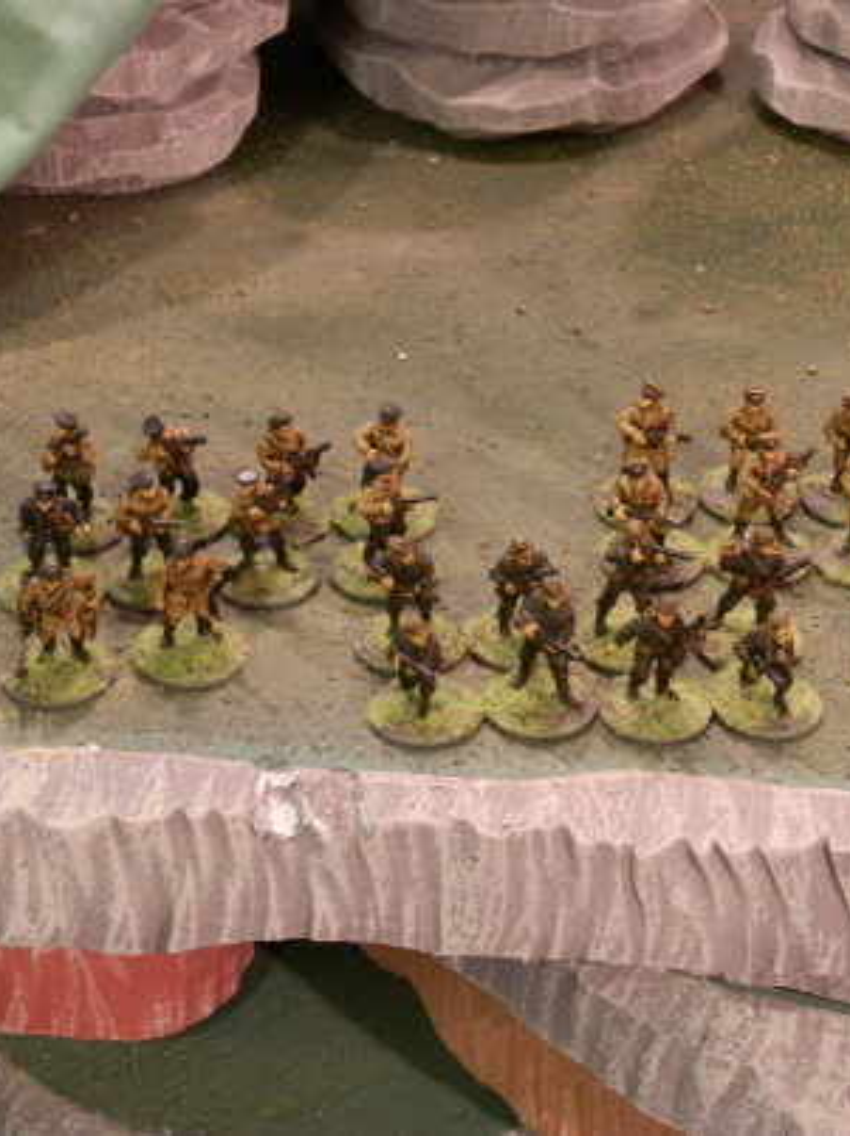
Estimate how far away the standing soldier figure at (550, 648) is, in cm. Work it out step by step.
Edge pixels: (555, 577), (561, 704)
Real size ≈ 2.7 cm
Apparent size = sqrt((561 - 555)^2 + (704 - 577)^2) = 127 px
Focal length ≈ 2660 px
Depth = focal length * real size / apparent size = 2660 * 2.7 / 127 = 56.6 cm
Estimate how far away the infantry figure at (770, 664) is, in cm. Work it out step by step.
Edge pixels: (768, 618), (786, 716)
Real size ≈ 2.2 cm
Apparent size = sqrt((786 - 768)^2 + (716 - 618)^2) = 100 px
Depth = focal length * real size / apparent size = 2660 * 2.2 / 100 = 58.5 cm
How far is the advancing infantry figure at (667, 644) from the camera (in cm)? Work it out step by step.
Edge pixels: (662, 600), (662, 696)
Real size ≈ 2.1 cm
Apparent size = 696 - 600 = 96 px
Depth = focal length * real size / apparent size = 2660 * 2.1 / 96 = 58.2 cm
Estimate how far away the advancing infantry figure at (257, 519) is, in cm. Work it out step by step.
Edge pixels: (260, 470), (276, 564)
Real size ≈ 2.2 cm
Apparent size = sqrt((276 - 260)^2 + (564 - 470)^2) = 95 px
Depth = focal length * real size / apparent size = 2660 * 2.2 / 95 = 61.6 cm
